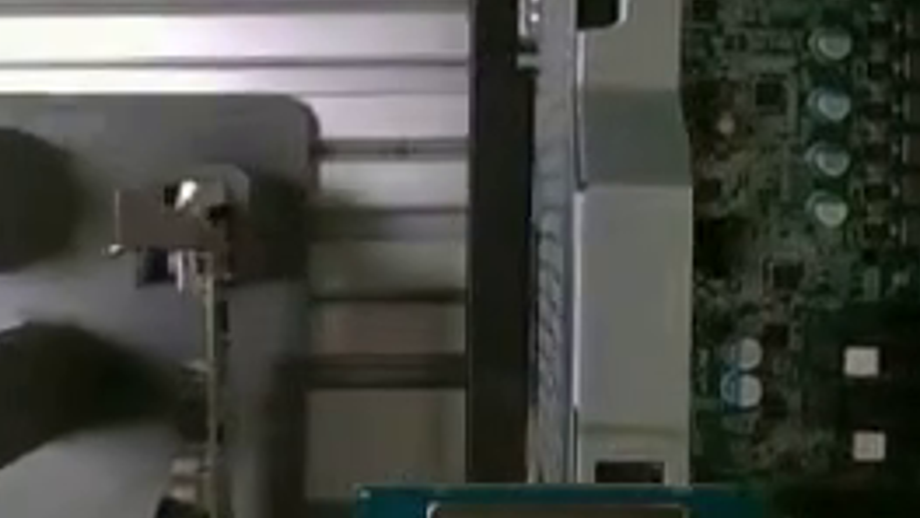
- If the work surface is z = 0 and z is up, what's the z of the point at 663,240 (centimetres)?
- Approximately 16.7 cm.
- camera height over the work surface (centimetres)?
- Approximately 36.7 cm.
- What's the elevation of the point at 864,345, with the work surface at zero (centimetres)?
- Approximately 1.9 cm.
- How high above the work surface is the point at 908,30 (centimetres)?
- Approximately 1.8 cm.
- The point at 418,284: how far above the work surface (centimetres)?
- Approximately 0.0 cm.
